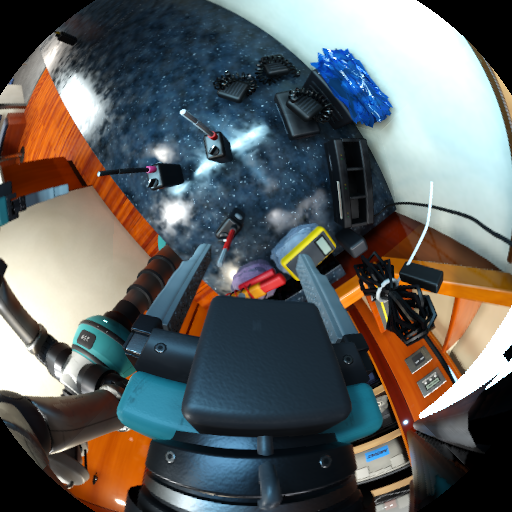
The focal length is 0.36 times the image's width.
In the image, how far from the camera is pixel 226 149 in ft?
0.932

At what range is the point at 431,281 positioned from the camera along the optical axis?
90 mm

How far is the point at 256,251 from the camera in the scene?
0.467 meters

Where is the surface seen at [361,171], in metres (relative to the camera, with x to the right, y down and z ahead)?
(0.232, -0.186, 0.324)

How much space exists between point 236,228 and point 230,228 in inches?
0.44

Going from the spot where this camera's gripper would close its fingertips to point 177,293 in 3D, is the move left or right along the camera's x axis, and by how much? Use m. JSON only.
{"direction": "left", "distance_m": 0.043}

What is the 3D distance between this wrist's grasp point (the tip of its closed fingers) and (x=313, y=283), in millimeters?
65

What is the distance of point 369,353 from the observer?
0.665 m

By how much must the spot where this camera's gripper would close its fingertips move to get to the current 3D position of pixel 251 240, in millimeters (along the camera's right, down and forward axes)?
(-10, -40, 285)

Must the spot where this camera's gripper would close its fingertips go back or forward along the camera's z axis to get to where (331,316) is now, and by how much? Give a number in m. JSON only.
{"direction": "back", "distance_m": 0.077}

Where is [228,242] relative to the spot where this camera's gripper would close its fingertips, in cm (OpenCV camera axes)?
(-3.7, -1.9, 7.8)

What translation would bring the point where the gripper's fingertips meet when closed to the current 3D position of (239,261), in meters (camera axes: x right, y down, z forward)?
(-0.043, 0.013, 0.311)

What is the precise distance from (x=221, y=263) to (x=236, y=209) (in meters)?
0.224

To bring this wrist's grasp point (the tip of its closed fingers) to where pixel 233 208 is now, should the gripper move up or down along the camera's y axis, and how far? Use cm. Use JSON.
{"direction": "up", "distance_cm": 11.0}

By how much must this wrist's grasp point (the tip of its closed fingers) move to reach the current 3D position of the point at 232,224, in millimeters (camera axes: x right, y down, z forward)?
(-41, -58, 153)

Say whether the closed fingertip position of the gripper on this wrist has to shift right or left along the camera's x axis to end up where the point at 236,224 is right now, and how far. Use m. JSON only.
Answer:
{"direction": "left", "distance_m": 0.034}

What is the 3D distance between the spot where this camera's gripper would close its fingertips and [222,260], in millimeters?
47

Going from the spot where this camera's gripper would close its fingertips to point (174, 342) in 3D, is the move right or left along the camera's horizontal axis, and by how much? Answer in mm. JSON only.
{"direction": "left", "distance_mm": 28}

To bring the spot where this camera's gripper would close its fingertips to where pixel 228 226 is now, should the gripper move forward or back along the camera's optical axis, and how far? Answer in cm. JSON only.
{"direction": "forward", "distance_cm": 15.5}
